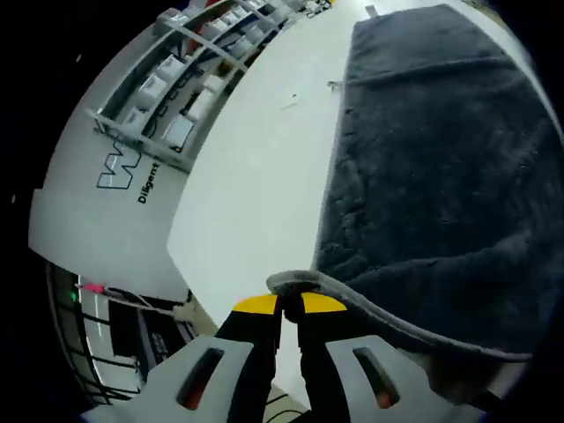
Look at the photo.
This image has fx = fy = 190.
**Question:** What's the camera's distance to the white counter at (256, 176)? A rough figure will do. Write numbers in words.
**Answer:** three hundred forty-one millimetres

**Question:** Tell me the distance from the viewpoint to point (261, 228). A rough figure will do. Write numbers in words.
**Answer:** two hundred seventy-nine millimetres

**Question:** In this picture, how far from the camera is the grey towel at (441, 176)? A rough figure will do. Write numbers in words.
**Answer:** one hundred twenty-three millimetres

